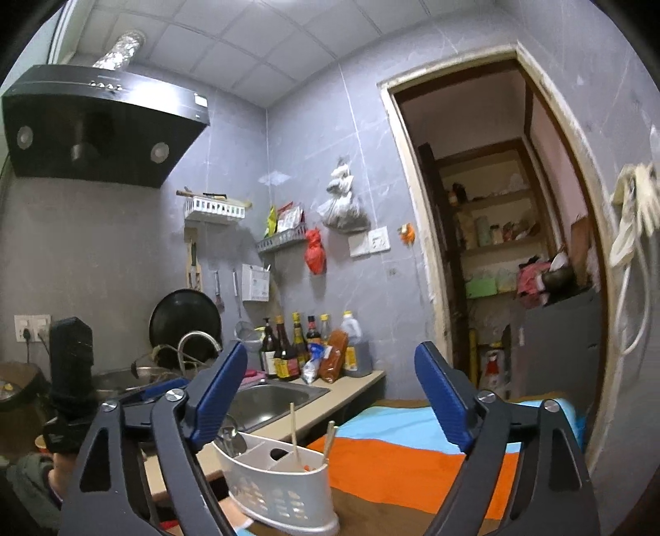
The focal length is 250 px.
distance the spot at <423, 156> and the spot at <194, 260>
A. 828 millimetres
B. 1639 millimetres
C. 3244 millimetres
B.
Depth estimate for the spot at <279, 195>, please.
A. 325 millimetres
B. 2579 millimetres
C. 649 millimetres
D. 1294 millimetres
D.
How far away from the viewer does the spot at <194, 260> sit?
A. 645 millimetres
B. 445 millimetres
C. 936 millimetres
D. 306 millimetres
C.
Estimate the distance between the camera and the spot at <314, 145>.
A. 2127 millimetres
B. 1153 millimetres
B.
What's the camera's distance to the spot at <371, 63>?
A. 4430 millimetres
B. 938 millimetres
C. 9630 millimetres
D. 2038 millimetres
B.
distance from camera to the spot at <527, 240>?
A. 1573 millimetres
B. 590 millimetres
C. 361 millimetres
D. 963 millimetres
A.
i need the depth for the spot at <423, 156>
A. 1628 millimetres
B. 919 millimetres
A.
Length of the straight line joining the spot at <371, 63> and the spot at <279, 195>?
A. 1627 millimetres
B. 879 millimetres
B.
